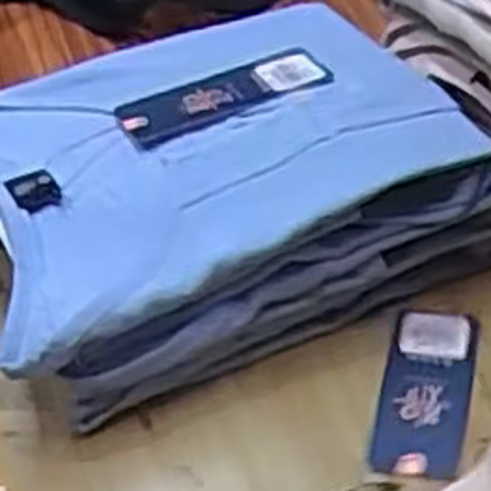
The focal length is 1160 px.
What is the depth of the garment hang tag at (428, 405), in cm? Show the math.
Opposite edges: (439, 311), (410, 477)
Physical size ~ 8.7 cm
Size in the image = sqrt((439 - 410)**2 + (477 - 311)**2) = 169 px
Depth = focal length * physical size / size in the image = 1160 * 8.7 / 169 = 59.7 cm
